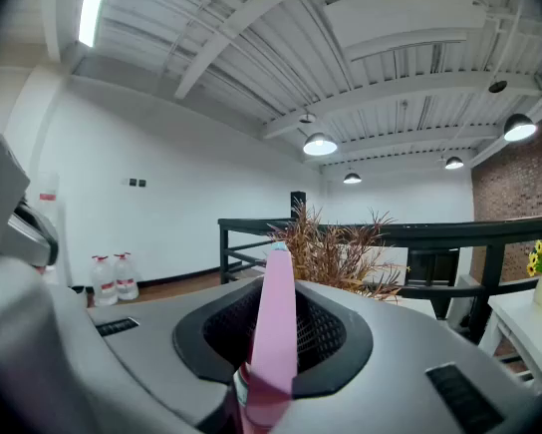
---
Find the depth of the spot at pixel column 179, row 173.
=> About 224 centimetres
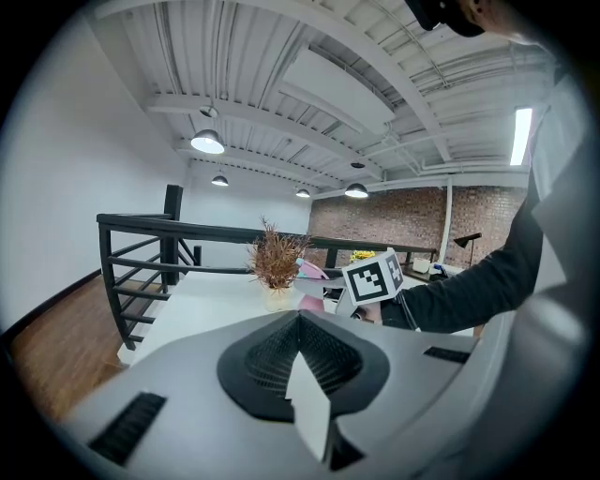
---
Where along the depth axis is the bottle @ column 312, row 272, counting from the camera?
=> About 36 centimetres
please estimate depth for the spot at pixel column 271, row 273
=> About 45 centimetres
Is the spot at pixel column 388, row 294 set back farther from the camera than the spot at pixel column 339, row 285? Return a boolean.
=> False
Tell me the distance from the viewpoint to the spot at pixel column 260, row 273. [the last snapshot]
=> About 45 centimetres
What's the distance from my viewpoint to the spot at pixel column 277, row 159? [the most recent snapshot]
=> About 411 centimetres
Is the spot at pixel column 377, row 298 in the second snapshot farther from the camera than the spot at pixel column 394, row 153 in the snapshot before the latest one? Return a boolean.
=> False
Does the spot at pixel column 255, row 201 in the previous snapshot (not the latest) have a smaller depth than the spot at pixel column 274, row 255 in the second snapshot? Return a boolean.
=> False
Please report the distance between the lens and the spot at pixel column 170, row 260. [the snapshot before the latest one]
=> About 236 centimetres
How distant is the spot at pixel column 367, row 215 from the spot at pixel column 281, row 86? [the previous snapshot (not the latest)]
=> About 467 centimetres
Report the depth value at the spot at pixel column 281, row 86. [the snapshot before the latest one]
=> About 196 centimetres
